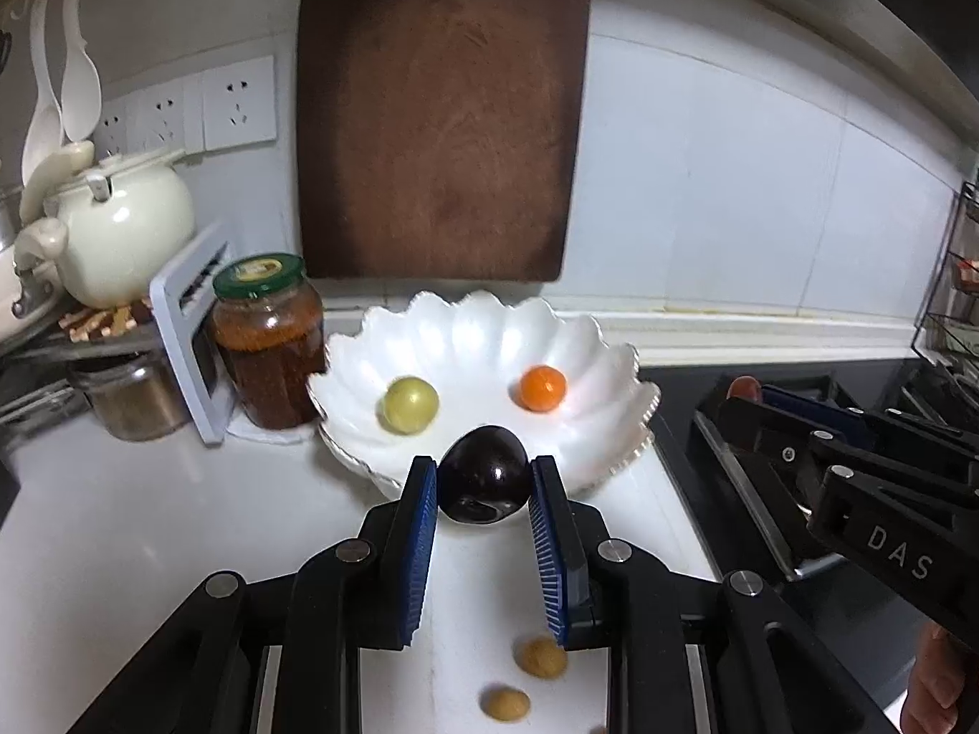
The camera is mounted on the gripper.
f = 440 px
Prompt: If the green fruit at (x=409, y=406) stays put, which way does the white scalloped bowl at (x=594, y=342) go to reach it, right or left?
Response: left

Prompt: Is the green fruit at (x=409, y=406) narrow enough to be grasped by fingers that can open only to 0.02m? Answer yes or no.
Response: no

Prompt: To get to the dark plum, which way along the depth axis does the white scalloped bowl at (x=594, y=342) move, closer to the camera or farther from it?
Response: closer

